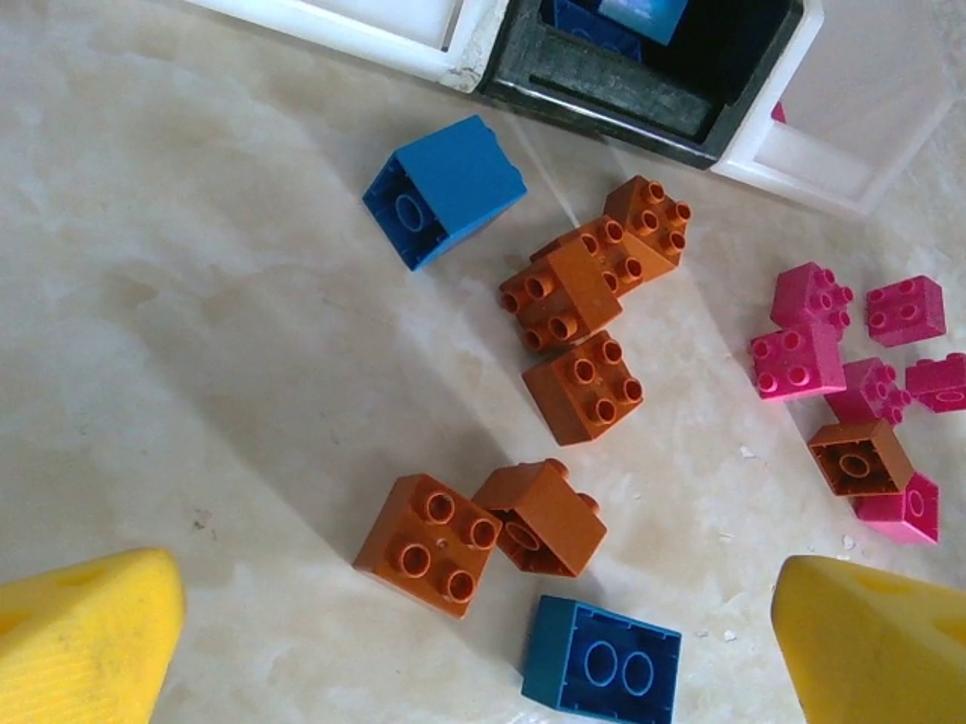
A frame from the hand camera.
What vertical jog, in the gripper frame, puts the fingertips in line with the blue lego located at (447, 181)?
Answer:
4.2 cm up.
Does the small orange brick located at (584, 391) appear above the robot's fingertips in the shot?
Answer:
Yes.
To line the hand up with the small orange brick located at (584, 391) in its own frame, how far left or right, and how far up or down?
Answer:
3.8 cm to the right and 2.9 cm down.
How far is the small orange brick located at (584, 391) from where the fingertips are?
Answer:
12.7 cm.
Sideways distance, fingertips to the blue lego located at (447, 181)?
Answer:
1.0 cm to the left.
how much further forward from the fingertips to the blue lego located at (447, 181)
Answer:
12.5 cm.
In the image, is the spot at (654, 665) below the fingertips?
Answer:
Yes.
